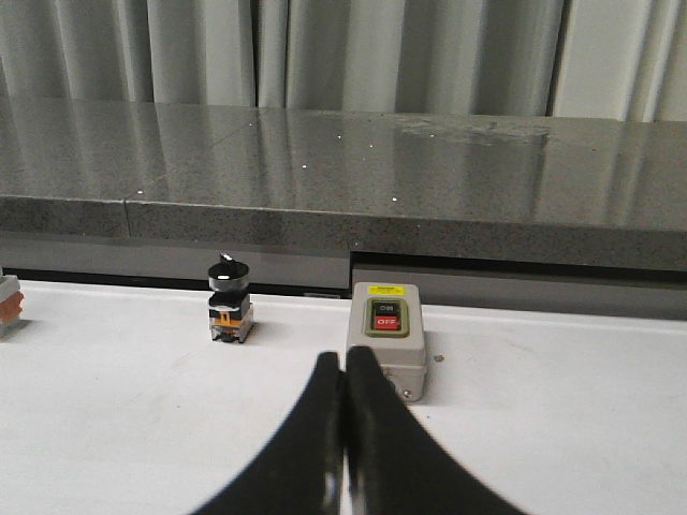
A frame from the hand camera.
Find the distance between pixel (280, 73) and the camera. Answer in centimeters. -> 106.2 centimeters
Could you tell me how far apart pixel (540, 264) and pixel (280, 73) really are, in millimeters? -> 729 millimeters
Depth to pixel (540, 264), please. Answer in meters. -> 0.512 meters
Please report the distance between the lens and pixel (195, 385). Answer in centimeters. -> 41.1 centimeters
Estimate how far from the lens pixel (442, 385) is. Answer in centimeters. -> 41.7 centimeters
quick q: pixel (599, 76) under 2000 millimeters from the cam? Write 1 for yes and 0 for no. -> 1
